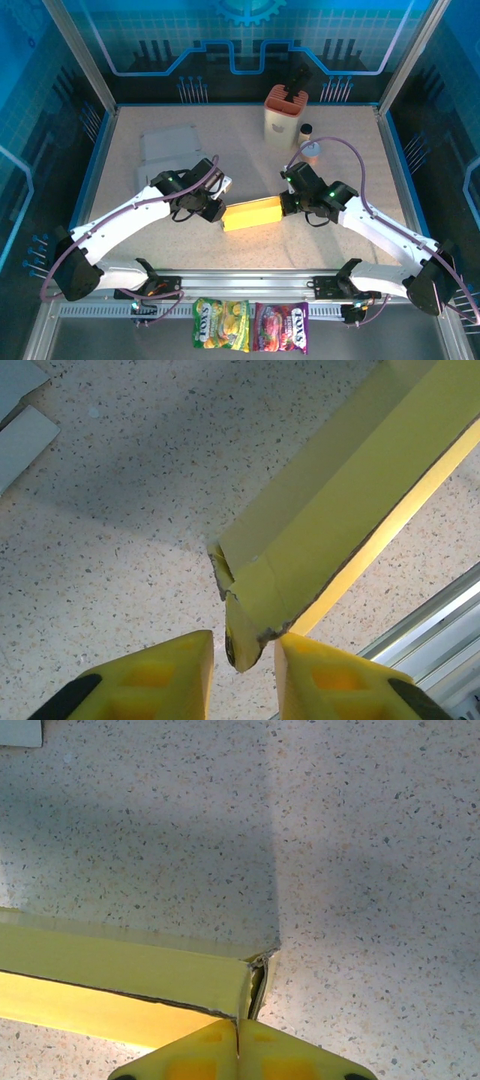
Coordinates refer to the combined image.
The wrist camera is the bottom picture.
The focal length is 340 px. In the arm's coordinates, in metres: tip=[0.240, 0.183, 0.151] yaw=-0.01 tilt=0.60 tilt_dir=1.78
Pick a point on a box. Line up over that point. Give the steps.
Box: pixel (103, 961)
Going straight down, the gripper lands at: (269, 989)
Gap right in the picture ~ -0.042 m
Gap up in the picture ~ 0.022 m
Picture right, in the arm's axes = (cos(yaw), sin(yaw)) = (cos(-0.01), sin(-0.01)) = (1.000, -0.010)
Picture up, in the arm's axes = (-sin(yaw), cos(yaw)) = (0.010, 1.000)
Move = gap right * picture right + gap up * picture up = -0.042 * (1.000, -0.010) + 0.022 * (0.010, 1.000) = (-0.042, 0.022) m
Goal = tip + move = (0.240, 0.183) + (-0.042, 0.022) = (0.198, 0.205) m
Length of the move = sqrt((-0.042)**2 + 0.022**2) = 0.047 m
Lined up already (within 0.02 m)? 0.047 >= 0.02, so no
